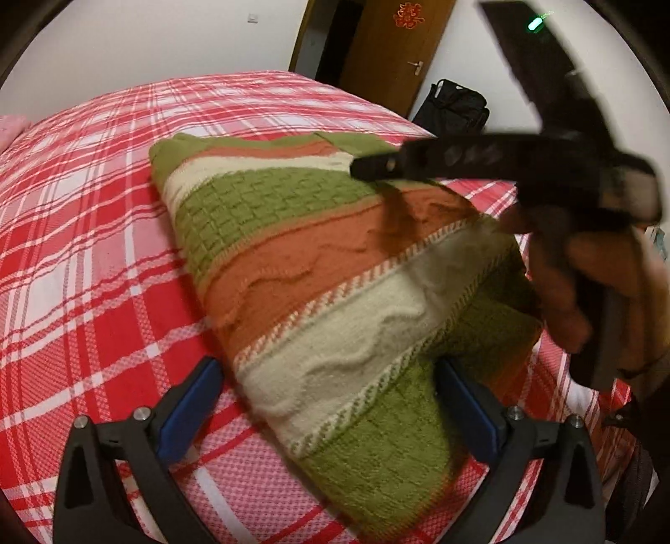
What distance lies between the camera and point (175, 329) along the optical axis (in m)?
0.12

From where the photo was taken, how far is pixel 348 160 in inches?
7.56

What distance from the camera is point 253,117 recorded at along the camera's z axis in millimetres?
317

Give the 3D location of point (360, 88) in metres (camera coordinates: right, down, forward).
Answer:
(0.340, -2.037, 2.065)

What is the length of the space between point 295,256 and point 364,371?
5.3 centimetres

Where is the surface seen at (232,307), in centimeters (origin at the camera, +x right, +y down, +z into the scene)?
(-3.7, 0.9, 9.5)

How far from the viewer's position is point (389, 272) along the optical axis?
0.361 feet

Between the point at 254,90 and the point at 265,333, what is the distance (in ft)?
2.29

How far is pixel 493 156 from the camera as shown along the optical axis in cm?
7.2

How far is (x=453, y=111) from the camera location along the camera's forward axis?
149.7 centimetres

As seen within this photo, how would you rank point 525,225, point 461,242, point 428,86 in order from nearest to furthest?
point 525,225
point 461,242
point 428,86

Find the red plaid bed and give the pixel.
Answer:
(84, 251)

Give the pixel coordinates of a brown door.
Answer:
(398, 50)

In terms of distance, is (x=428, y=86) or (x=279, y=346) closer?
(x=279, y=346)

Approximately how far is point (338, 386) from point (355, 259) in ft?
0.18

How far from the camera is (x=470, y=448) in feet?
0.22

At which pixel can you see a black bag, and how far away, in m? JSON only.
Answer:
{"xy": [457, 105], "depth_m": 1.449}

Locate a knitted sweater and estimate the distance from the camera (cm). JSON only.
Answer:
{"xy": [318, 268], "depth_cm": 10.3}

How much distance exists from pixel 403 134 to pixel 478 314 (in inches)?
20.27

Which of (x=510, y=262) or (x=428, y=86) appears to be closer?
(x=510, y=262)

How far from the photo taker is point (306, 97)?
525 mm
